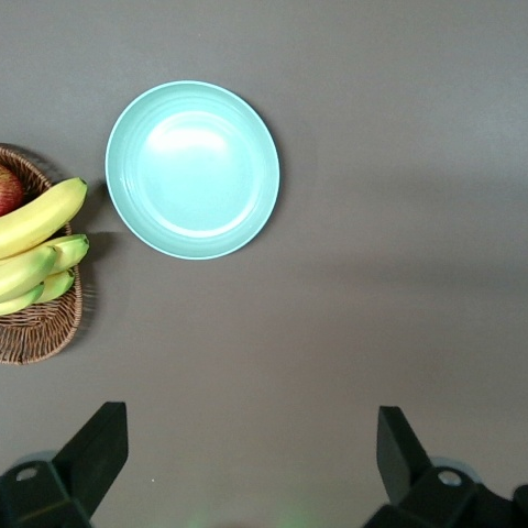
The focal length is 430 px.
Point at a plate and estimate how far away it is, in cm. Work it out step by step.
Location: (191, 158)
Endpoints: (192, 81), (192, 259)
Apparent size = 259 - 81 = 178 px
Actual size ~ 19.8 cm
Depth = focal length * actual size / apparent size = 430 * 19.8 / 178 = 47.8 cm
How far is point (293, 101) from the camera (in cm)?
47.9
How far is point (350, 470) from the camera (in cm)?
62.2
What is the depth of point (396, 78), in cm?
46.7
